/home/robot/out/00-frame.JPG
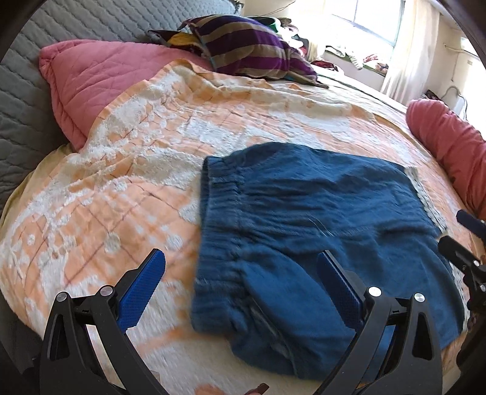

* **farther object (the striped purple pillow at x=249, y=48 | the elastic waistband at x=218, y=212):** striped purple pillow
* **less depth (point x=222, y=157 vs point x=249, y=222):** point x=249, y=222
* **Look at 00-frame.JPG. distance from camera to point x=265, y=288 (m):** 0.130
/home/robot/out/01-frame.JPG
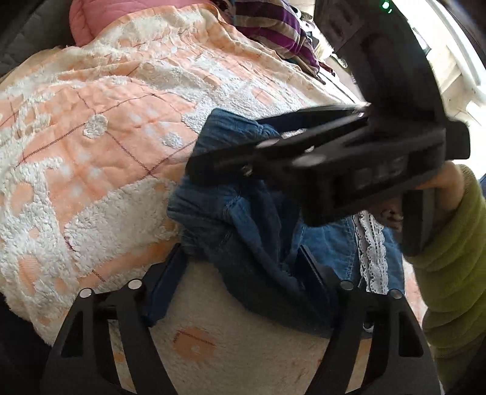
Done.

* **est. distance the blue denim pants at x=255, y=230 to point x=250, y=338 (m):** 0.074
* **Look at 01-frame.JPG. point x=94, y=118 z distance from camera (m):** 0.112
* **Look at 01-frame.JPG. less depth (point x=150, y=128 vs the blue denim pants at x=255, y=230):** blue denim pants at x=255, y=230
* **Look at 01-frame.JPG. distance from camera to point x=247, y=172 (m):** 0.086
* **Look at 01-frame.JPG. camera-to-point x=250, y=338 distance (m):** 0.094
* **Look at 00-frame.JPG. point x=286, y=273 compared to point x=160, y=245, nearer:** point x=286, y=273
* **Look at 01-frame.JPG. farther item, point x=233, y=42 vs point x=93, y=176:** point x=233, y=42
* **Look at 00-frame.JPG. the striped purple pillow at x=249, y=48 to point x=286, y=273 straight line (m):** 0.618
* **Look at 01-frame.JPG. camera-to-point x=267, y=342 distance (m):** 0.096
